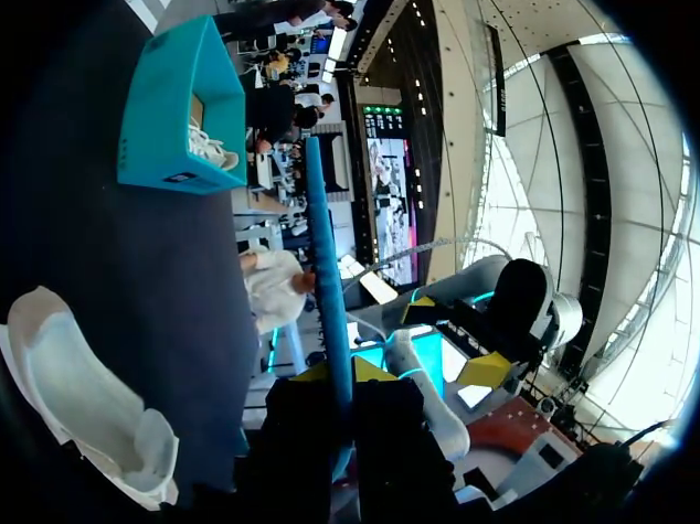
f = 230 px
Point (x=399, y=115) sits 648 centimeters from the camera.
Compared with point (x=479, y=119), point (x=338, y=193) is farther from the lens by 282 centimeters.
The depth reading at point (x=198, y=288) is 48 centimeters.
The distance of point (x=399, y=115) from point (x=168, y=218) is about 799 centimeters.
